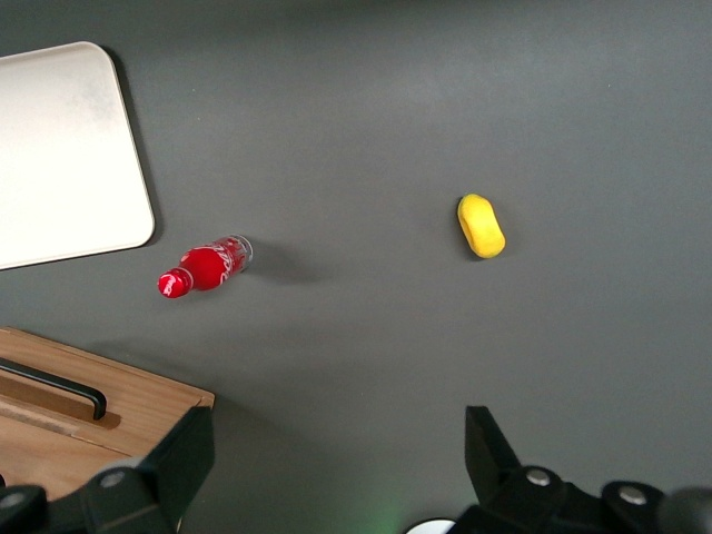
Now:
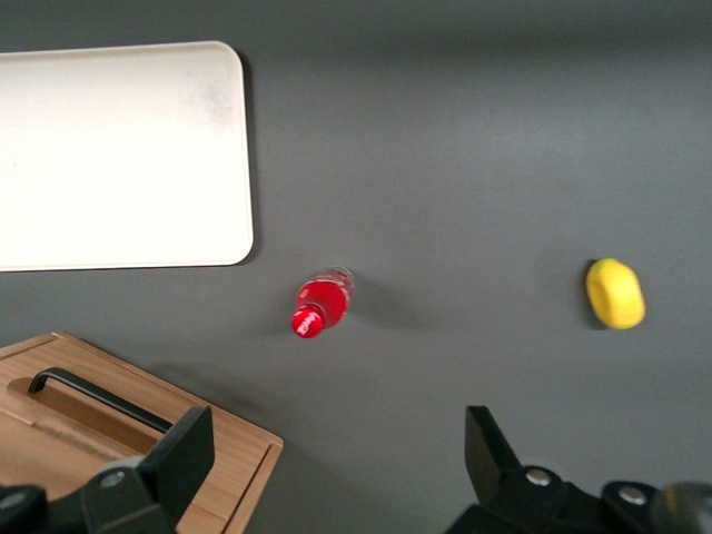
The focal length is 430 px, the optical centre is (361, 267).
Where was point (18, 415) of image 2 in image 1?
out of view
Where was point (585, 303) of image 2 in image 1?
[461, 237]
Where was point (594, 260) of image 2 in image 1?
[461, 197]
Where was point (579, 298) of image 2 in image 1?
[454, 234]
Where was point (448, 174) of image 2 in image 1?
[317, 136]
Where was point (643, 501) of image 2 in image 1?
on the gripper
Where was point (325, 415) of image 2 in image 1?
[247, 368]
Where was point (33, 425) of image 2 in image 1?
out of view
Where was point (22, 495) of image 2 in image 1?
on the gripper
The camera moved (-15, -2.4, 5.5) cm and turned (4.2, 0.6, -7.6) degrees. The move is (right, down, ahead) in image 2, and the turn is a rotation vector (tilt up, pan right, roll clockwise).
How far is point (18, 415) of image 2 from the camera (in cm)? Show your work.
In image 1: out of view, so can't triangulate
Depth by eye ~ 40.8 cm
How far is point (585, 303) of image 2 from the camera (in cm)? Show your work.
In image 1: (461, 237)
Lens distortion: small
With the camera's turn undone = (461, 237) rotated by (-4.2, -0.6, 7.6) degrees = (457, 282)
Shift in x = 457 - 585 = -128 px
Pixels from centre = 457 - 361 = 96 px
Depth = (focal length * move right - pixels from centre * move ahead) / shift = (430 * (-15) - 96 * 5.5) / (-128) = (-6450 - 528) / (-128) = -6978 / (-128) = 54.5 cm
